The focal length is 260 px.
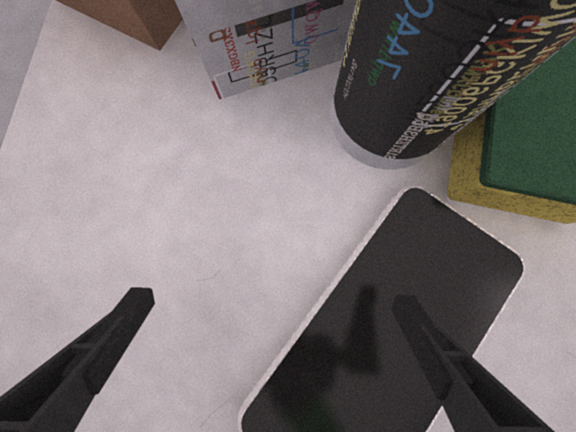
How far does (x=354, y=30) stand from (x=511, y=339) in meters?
0.158

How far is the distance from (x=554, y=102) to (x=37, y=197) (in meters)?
0.265

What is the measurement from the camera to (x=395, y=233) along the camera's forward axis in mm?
133

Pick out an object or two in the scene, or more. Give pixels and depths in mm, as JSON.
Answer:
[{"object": "sponge", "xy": [523, 146], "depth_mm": 115}, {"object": "phone", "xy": [360, 332], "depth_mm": 125}]

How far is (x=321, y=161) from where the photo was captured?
0.150 m

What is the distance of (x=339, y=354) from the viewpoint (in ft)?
0.405

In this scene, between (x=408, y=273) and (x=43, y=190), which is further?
(x=43, y=190)

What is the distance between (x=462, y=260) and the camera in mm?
130

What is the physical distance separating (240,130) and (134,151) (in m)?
0.062

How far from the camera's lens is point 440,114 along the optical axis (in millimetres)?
94

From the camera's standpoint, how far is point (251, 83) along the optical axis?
153 millimetres

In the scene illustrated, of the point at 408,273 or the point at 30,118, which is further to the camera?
the point at 30,118

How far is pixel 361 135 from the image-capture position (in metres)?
0.126

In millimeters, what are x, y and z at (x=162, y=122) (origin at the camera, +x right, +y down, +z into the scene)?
(-74, -55, 156)

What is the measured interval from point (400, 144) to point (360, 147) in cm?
2.2

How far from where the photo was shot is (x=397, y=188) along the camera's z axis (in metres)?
0.146

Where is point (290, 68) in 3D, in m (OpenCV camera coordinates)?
(0.002, -0.085, 0.152)
